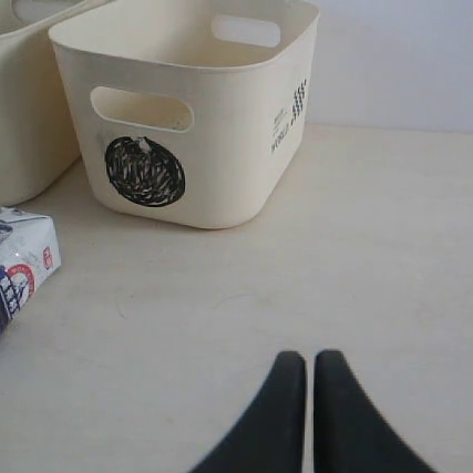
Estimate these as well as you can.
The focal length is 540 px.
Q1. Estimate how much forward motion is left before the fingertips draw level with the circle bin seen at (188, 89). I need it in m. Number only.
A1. 0.29

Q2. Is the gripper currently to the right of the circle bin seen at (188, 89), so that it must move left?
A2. Yes.

